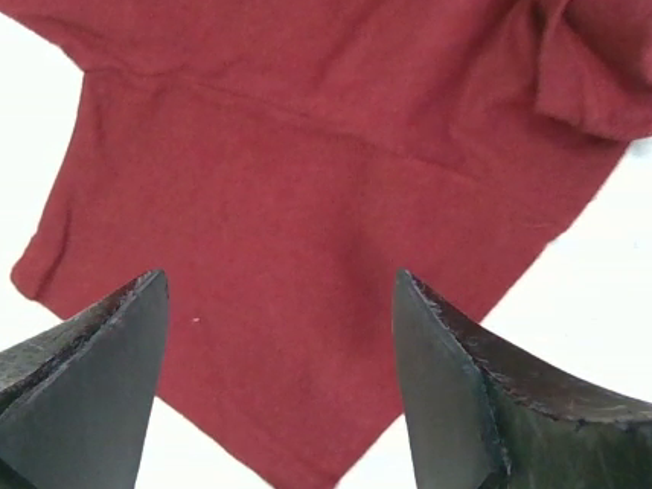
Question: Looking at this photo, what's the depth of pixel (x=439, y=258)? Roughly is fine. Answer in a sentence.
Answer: The image puts pixel (x=439, y=258) at a depth of 11 inches.

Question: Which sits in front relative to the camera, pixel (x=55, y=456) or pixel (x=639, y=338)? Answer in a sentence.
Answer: For pixel (x=55, y=456) versus pixel (x=639, y=338), closer to the camera is pixel (x=55, y=456).

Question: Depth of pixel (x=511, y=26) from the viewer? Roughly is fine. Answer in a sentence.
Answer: The camera sees pixel (x=511, y=26) at a depth of 10 inches.

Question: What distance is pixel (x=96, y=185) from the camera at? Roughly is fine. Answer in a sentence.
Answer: The z-distance from the camera to pixel (x=96, y=185) is 10 inches.

